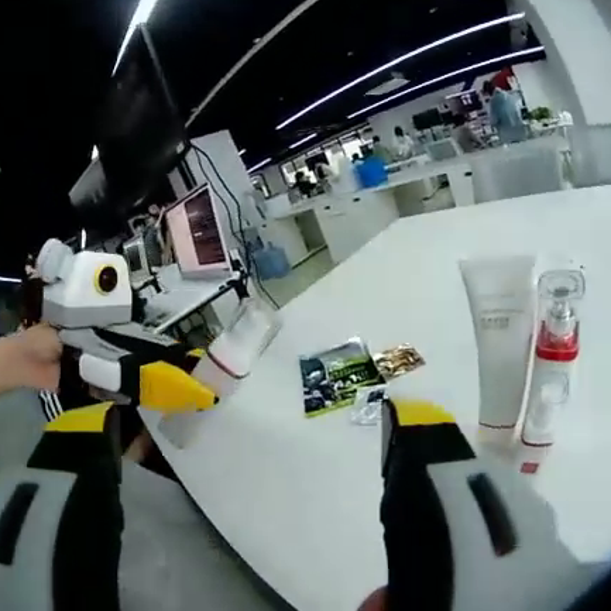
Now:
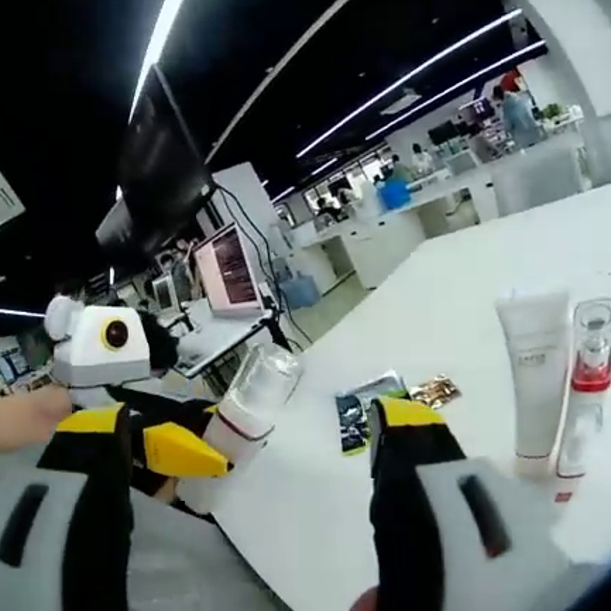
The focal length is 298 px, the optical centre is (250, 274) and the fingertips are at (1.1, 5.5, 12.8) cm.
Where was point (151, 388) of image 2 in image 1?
[135, 333]
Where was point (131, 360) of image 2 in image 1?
[119, 304]
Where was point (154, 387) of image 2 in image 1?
[137, 331]
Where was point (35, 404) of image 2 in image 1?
[20, 347]
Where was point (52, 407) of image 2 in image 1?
[39, 348]
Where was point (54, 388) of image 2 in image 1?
[42, 330]
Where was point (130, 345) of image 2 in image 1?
[118, 290]
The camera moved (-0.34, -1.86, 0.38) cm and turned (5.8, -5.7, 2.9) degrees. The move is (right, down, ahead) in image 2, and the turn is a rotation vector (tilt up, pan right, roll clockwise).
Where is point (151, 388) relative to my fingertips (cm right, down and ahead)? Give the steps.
Same point in image 1: (135, 333)
Lens distortion: too large to triangulate
Depth by eye ≈ 22.1 cm
Right of the camera ≈ -8.0 cm
Down from the camera ≈ 9.4 cm
From the fingertips = (right, down, depth) − fingertips = (-8.0, 9.4, 22.1) − (1.1, 5.5, 12.8) = (-9.1, 3.9, 9.3) cm
Between the fingers? no
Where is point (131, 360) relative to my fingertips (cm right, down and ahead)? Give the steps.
Same point in image 1: (119, 304)
Lens distortion: too large to triangulate
Depth by eye ≈ 22.3 cm
Right of the camera ≈ -9.7 cm
Down from the camera ≈ 7.1 cm
From the fingertips = (right, down, depth) − fingertips = (-9.7, 7.1, 22.3) − (1.1, 5.5, 12.8) = (-10.8, 1.6, 9.5) cm
Between the fingers? no
